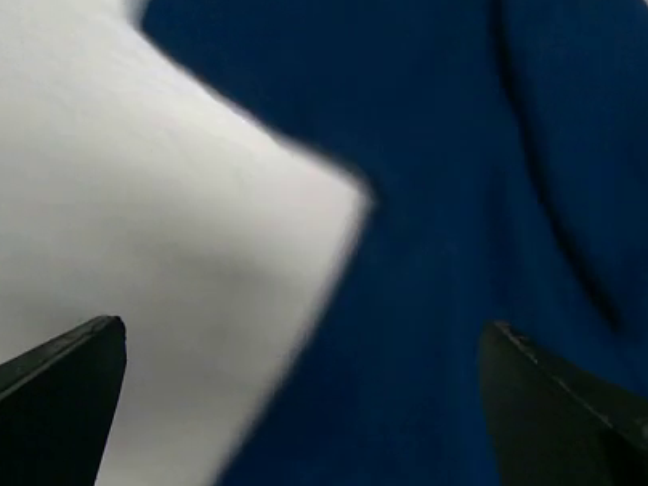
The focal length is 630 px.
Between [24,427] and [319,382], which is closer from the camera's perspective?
[24,427]

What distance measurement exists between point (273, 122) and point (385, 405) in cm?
13.4

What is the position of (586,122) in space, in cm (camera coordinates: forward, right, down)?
(27.4, 11.4, -5.2)

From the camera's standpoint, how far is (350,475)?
0.940ft

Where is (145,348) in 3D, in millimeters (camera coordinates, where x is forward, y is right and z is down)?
(261, -75, 44)

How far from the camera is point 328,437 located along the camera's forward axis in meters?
0.28

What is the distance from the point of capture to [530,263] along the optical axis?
11.16 inches

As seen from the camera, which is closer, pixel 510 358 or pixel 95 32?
pixel 510 358

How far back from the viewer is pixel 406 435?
288 millimetres

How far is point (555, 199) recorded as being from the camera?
11.04 inches

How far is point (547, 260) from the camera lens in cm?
28.5

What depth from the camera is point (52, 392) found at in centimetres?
11.1

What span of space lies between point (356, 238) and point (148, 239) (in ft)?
0.28

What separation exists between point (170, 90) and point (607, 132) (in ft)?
0.61

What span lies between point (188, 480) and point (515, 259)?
0.576 ft

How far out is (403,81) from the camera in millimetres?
260

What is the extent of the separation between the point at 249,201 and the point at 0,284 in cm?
10.4

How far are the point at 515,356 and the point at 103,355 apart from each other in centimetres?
8.6

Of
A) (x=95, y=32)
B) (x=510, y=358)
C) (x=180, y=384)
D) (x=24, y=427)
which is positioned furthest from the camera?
(x=180, y=384)

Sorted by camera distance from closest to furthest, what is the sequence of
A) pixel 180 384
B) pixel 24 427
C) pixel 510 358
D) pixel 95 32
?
pixel 24 427 < pixel 510 358 < pixel 95 32 < pixel 180 384

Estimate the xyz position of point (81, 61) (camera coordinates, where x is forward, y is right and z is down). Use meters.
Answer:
(0.238, -0.092, -0.068)

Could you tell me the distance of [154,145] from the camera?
24.8cm

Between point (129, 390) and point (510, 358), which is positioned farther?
point (129, 390)
